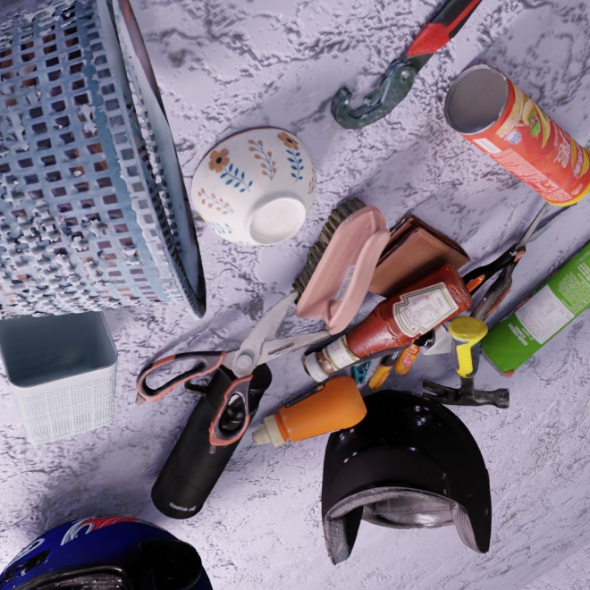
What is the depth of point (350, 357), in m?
0.98
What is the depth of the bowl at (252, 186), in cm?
72.5
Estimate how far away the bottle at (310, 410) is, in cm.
106.1
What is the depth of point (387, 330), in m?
0.91
